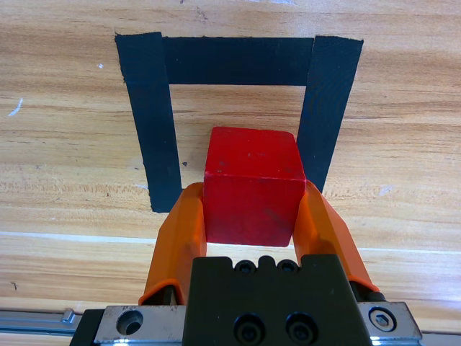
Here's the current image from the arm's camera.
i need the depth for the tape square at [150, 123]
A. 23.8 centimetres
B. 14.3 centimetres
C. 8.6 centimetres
B
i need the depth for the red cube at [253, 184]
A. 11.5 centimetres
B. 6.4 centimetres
A
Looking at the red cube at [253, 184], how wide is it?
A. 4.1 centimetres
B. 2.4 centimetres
A
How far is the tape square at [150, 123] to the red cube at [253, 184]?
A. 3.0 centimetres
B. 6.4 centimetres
B
